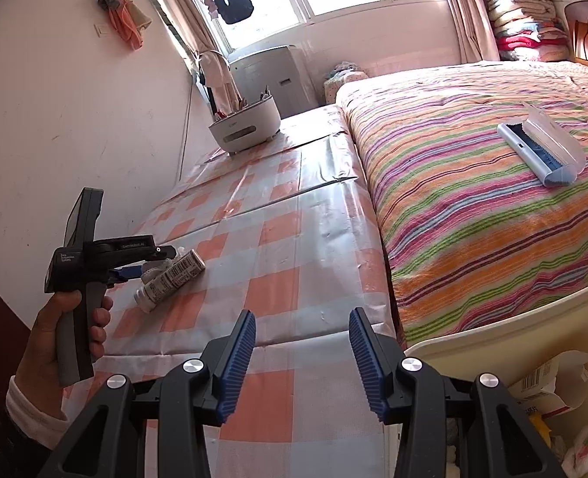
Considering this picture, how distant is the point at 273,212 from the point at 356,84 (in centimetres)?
111.3

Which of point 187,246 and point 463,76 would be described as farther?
point 463,76

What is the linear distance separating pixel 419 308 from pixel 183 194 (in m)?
0.643

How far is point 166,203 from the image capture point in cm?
68.4

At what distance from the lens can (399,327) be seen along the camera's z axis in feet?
0.710

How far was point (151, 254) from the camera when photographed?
0.277 m

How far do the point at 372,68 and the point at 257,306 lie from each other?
2.640 metres

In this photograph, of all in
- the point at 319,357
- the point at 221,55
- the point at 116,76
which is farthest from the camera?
the point at 221,55

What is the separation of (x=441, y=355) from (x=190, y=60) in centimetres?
184.4

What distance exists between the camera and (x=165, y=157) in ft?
3.498

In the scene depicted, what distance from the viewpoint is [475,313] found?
19.2 centimetres

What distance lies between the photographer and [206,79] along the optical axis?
134.3cm

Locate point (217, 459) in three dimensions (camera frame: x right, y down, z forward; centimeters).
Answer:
(-5.5, 15.1, 13.3)

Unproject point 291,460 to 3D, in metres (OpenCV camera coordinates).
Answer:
(-0.003, 0.134, 0.122)

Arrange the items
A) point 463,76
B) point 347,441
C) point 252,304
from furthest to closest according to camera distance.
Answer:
point 463,76
point 252,304
point 347,441

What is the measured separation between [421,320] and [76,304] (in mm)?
331

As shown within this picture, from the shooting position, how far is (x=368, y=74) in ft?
7.010

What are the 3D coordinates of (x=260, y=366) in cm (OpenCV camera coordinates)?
(-2.6, 9.7, 18.8)

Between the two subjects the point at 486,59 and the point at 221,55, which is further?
the point at 486,59

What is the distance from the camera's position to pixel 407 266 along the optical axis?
0.790 feet

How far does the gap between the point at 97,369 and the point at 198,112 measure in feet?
4.869

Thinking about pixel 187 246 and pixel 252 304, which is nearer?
pixel 252 304

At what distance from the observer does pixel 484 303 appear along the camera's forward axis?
0.620 ft
